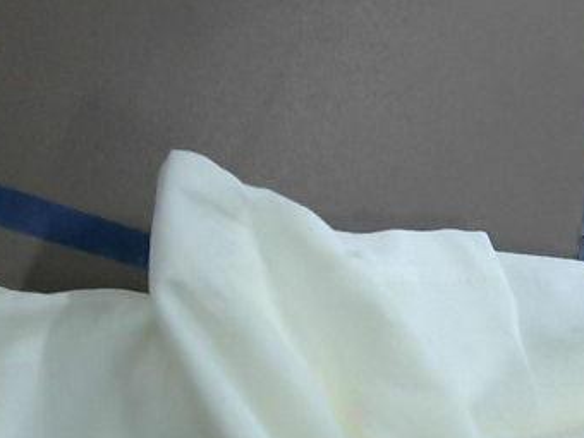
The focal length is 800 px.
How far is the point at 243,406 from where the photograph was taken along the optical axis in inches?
8.03

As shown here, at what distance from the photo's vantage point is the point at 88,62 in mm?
217

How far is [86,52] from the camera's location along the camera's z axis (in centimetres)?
21.7

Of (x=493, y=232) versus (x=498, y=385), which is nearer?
(x=498, y=385)

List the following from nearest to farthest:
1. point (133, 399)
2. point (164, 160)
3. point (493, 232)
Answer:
point (133, 399)
point (164, 160)
point (493, 232)

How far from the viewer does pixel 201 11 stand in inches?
9.31

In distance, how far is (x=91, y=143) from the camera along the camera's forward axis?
0.214 metres

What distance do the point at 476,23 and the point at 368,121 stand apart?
0.066 meters

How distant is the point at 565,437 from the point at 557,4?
16.7 cm

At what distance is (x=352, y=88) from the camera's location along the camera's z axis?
0.258 metres

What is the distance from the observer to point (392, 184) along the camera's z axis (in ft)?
0.850

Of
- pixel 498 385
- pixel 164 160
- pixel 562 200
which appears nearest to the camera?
pixel 164 160

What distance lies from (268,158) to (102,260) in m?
0.058

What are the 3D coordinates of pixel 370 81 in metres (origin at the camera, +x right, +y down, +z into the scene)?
(0.026, -0.045, 0.262)

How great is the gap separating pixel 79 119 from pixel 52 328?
0.182ft

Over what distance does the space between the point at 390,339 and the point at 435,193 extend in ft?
0.201

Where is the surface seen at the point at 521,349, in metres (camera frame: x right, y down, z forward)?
(0.077, 0.044, 0.264)

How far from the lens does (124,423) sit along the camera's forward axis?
0.198m

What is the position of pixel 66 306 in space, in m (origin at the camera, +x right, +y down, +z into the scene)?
(-0.055, 0.022, 0.198)

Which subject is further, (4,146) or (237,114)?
(237,114)

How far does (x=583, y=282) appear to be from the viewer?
0.287 m

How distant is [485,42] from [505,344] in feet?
0.362

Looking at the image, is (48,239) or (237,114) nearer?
(48,239)
